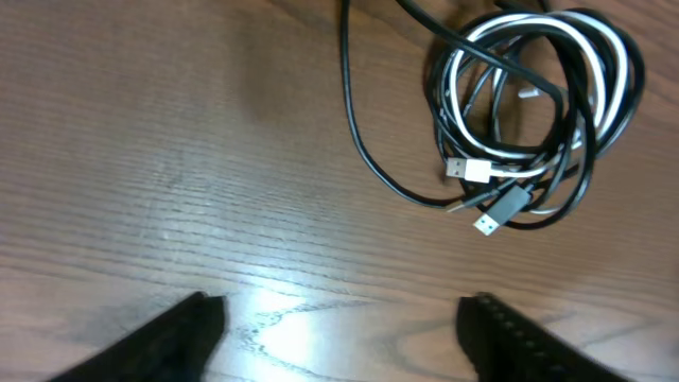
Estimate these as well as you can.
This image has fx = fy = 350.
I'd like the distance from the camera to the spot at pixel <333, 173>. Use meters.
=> The spot at pixel <333, 173> sits about 0.234 m away.
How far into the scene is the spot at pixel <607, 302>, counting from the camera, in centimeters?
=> About 32.4 cm.
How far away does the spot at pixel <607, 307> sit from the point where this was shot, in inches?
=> I'd estimate 12.8 in.
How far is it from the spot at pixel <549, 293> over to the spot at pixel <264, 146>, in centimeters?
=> It comes to 27.6 cm.
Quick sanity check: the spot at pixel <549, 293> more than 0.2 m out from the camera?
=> Yes.
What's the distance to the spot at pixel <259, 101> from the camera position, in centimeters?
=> 21.2 cm.
